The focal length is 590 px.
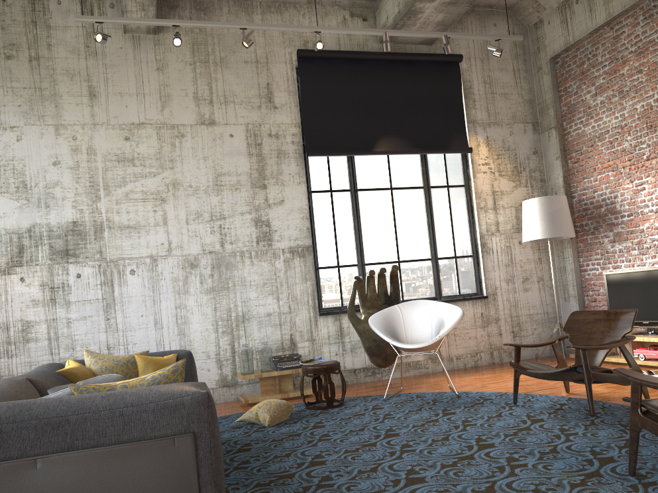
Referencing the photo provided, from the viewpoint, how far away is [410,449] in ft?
13.7

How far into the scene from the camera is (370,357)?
7.37 m

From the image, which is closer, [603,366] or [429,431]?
[429,431]

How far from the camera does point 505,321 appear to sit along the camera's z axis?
27.8ft

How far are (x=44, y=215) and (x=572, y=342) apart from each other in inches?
233

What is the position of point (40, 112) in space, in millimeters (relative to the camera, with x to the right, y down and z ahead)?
(-3415, -1584, 7015)

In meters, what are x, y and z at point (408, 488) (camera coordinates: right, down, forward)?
(0.46, 1.40, 3.35)

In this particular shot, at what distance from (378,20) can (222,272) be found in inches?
164

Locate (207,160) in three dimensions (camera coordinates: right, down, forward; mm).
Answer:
(-1541, -1097, 7512)

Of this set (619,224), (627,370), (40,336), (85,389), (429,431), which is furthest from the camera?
(619,224)

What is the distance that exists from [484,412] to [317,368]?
1780mm

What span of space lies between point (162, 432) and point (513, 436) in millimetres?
2908

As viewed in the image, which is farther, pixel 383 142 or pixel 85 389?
pixel 383 142

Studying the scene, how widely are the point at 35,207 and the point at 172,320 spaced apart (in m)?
2.05

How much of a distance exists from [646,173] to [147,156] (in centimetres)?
617

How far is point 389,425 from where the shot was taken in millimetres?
5031

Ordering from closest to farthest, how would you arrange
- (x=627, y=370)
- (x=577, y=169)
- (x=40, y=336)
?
(x=627, y=370), (x=40, y=336), (x=577, y=169)

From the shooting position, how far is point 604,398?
5.28 m

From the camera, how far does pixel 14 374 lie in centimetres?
661

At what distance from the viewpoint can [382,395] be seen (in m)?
6.54

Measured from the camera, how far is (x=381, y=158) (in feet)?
27.3

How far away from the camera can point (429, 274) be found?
832 cm

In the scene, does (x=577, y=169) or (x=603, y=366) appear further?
(x=577, y=169)
